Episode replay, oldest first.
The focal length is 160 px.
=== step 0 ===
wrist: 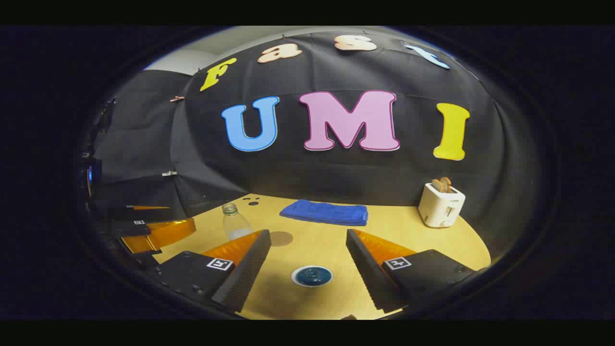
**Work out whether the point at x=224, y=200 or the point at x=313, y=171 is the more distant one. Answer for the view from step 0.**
point at x=224, y=200

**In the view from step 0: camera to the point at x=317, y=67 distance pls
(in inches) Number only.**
20

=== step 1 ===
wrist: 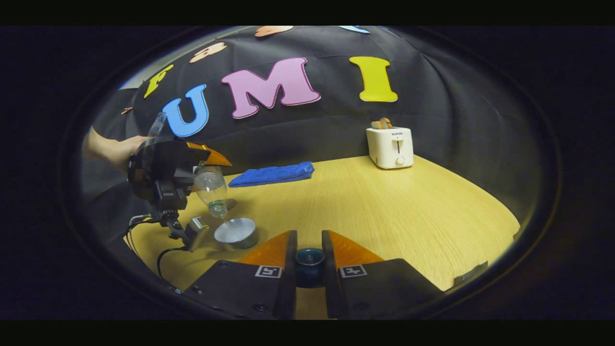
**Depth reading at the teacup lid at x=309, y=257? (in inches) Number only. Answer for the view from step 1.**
4

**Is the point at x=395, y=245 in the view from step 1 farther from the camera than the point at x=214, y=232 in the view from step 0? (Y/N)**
N

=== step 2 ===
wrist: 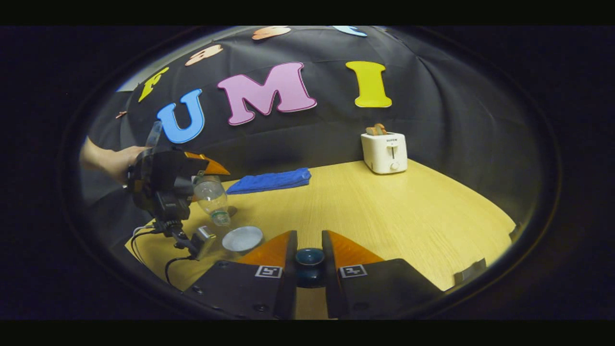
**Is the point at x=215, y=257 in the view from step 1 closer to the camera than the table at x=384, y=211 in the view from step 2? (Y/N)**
Y

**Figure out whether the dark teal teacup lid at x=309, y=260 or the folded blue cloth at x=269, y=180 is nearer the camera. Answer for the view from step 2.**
dark teal teacup lid

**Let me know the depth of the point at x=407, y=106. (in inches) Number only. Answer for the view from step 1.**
21

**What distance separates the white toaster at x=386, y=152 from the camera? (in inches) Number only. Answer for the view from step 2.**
19

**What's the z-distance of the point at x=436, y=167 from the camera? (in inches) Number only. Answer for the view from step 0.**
20

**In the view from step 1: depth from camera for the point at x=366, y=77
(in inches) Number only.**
19

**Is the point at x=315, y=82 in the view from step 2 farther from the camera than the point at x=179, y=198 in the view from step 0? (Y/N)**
N

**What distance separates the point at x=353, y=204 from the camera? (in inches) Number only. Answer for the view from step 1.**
14

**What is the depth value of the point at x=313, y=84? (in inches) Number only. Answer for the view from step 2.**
21

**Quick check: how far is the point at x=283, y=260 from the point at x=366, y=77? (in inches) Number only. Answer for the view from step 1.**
28

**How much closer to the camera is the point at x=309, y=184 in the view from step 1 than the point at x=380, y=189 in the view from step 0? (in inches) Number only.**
5

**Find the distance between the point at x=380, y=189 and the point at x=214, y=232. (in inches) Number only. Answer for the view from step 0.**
30

